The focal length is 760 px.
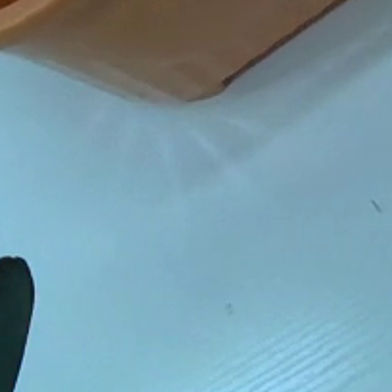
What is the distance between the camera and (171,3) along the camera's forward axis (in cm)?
29.0

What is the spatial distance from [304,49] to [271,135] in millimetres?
49

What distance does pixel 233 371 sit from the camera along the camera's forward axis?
0.378 metres

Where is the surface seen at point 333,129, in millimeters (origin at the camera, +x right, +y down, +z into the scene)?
(69, -33, 377)

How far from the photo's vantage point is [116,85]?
1.128 feet

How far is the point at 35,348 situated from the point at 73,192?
8.8 cm

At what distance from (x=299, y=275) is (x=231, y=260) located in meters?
0.037

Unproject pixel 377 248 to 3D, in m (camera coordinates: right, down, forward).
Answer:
(0.087, 0.025, 0.358)

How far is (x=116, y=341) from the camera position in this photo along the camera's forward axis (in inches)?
16.14

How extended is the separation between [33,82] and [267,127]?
0.514 ft

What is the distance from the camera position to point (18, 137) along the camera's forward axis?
463 millimetres

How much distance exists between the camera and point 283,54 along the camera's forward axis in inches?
15.61

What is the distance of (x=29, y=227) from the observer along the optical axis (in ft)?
1.469

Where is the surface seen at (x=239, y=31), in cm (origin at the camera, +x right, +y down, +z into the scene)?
(2.0, -7.4, 34.0)

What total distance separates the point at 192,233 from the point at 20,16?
0.579 feet

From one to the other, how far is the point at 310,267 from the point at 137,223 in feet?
0.332

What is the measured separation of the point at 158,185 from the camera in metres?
0.416

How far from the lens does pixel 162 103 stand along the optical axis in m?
0.420
